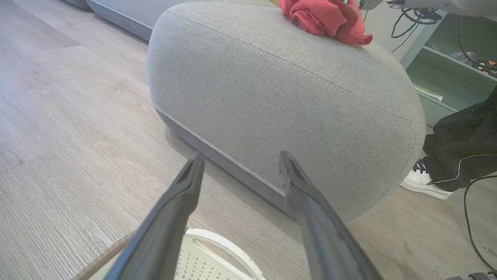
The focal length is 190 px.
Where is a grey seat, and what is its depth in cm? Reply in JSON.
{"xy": [291, 97], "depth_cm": 28.3}
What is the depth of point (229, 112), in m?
0.348
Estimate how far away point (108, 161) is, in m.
0.460
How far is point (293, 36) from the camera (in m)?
0.317
